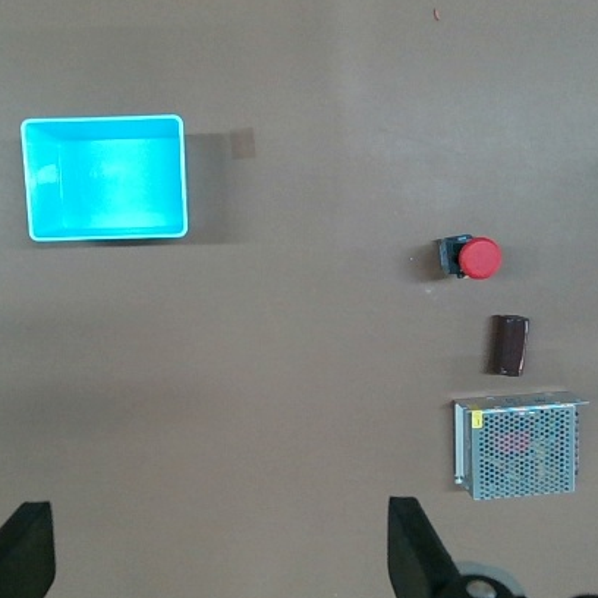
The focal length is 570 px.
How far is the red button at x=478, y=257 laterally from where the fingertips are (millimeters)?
right 209
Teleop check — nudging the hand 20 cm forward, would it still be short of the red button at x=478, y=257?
yes
